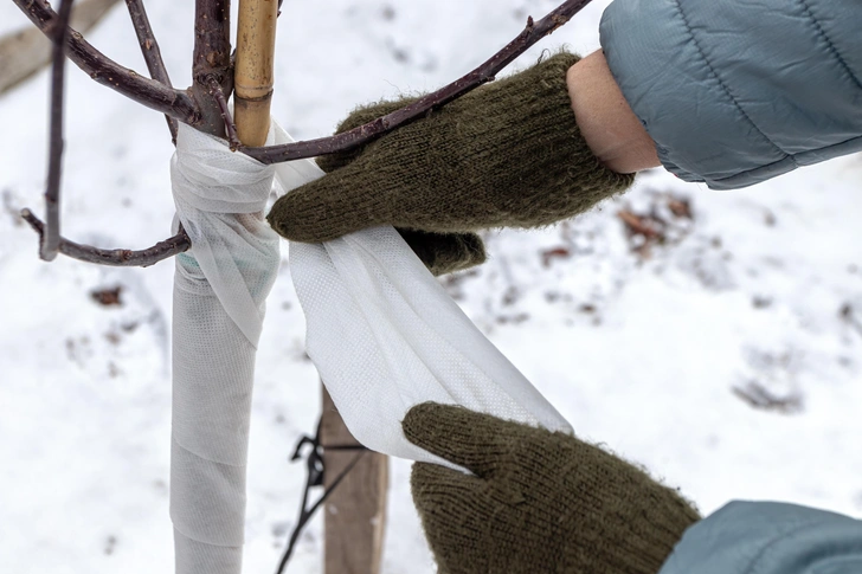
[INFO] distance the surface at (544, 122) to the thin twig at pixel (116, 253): 10 inches.
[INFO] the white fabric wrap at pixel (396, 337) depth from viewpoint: 23 inches.
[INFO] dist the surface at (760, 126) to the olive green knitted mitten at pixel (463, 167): 6 inches.
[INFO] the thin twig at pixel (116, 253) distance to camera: 22 inches.
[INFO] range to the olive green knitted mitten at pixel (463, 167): 22 inches.
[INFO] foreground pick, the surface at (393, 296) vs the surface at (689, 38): The surface at (689, 38).
